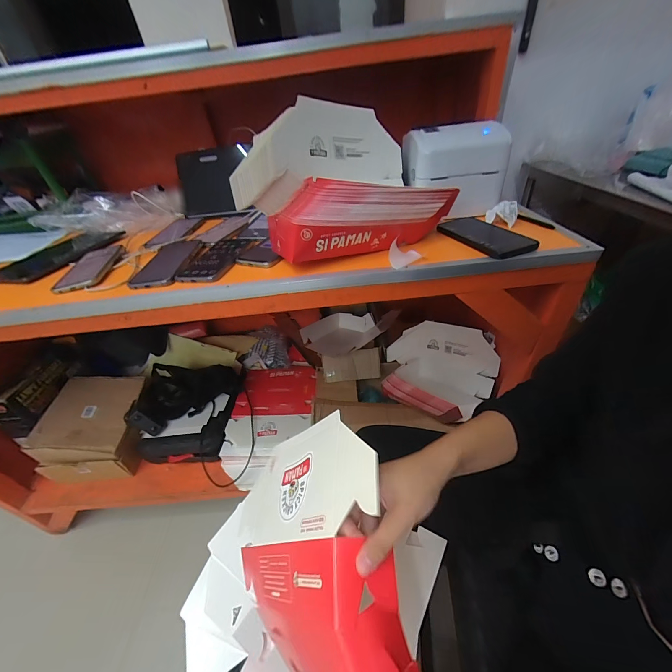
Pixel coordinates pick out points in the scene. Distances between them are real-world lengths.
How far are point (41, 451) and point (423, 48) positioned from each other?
1.488 meters

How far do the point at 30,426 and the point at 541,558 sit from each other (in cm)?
131.8

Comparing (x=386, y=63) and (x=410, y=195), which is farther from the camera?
(x=386, y=63)

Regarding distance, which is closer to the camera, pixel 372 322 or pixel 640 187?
pixel 640 187

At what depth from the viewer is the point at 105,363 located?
44.53 inches

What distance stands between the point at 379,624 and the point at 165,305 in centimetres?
48.8

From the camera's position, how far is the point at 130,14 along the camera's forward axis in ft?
2.465

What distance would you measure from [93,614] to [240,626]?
2.576 feet

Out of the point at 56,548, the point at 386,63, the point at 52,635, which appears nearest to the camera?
the point at 386,63

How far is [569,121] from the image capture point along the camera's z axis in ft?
3.087

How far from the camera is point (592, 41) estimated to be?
2.709ft

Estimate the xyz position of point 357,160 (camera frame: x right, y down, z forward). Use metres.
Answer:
(0.042, -0.346, 0.593)

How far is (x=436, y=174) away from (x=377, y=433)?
21.76 inches

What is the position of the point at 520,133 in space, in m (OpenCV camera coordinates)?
(0.558, -0.612, 0.907)

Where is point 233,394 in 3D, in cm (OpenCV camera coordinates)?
(-36.6, 20.8, 106.4)

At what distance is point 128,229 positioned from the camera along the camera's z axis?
760 millimetres

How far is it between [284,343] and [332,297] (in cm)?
84.8

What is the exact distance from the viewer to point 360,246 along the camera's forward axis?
49.4 cm

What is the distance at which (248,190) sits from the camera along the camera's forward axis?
491mm

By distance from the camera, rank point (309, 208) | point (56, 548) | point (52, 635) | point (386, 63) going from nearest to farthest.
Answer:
point (309, 208), point (386, 63), point (52, 635), point (56, 548)

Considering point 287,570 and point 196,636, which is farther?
point 196,636

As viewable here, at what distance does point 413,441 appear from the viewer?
63.9cm

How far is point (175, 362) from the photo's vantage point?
1.218 meters
